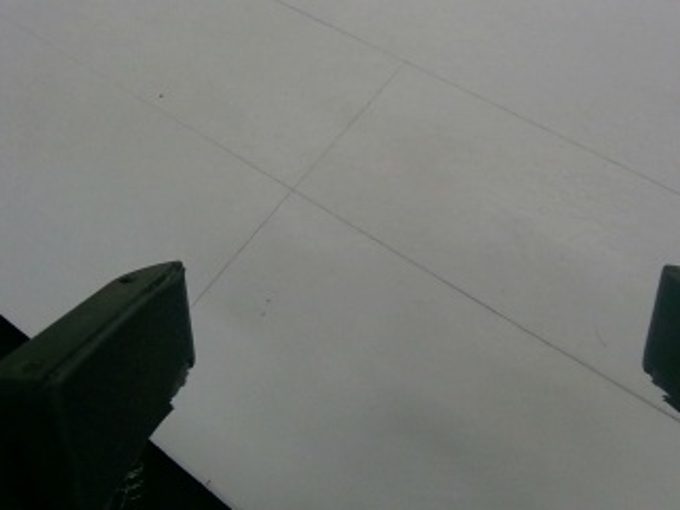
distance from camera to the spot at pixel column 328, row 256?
That's 7.7 inches.
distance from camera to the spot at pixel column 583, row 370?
That's 6.6 inches.
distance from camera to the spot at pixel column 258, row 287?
That's 7.6 inches.
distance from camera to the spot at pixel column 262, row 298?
That's 7.5 inches.
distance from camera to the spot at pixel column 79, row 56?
That's 9.9 inches.
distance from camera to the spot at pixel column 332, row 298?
That's 7.4 inches.
